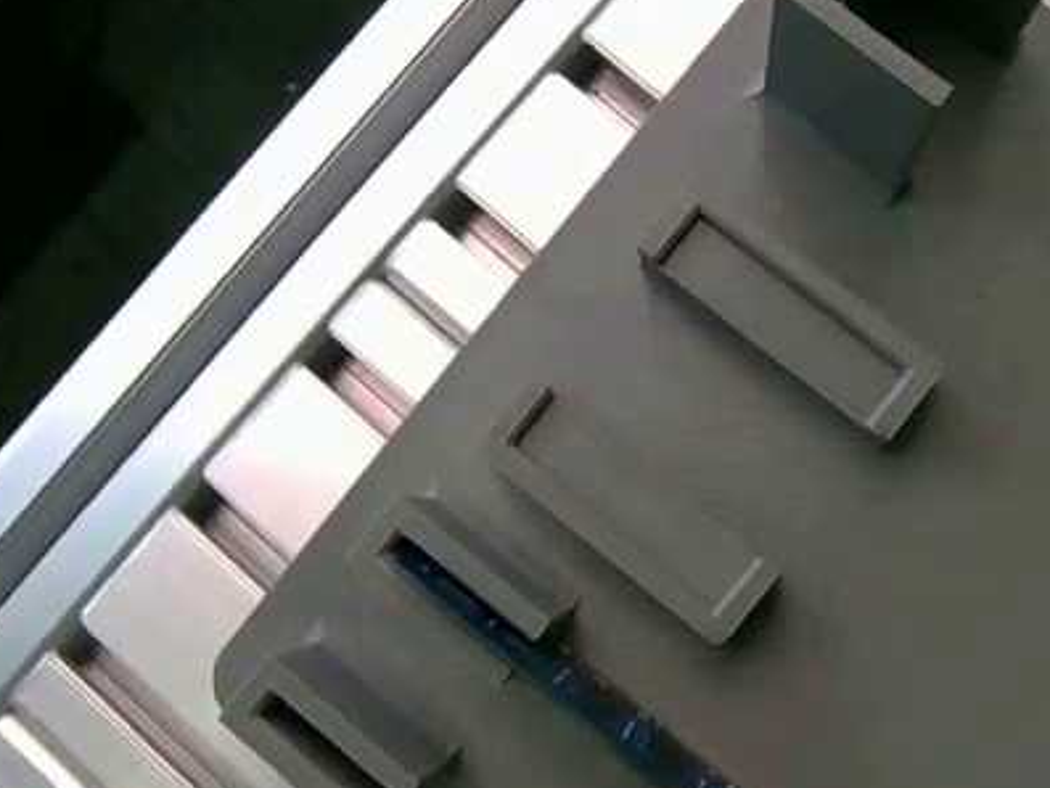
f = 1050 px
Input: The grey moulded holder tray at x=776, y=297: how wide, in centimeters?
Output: roughly 1.7 centimetres
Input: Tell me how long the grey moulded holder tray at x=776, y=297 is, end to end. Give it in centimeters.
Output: It's 5.8 centimetres long.
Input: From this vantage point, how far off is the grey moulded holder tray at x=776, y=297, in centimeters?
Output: The camera is 19.1 centimetres from the grey moulded holder tray at x=776, y=297.
